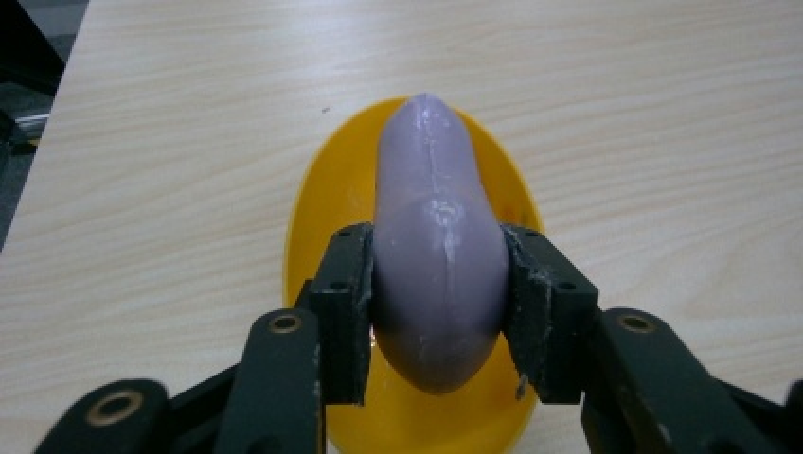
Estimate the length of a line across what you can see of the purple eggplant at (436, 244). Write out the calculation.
Real size ≈ 2.8 cm
Endpoints: (374, 244), (504, 244)
Size in pixels = 504 - 374 = 130 px
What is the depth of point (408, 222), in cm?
8.5
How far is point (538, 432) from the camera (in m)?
0.15
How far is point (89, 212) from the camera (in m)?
0.20
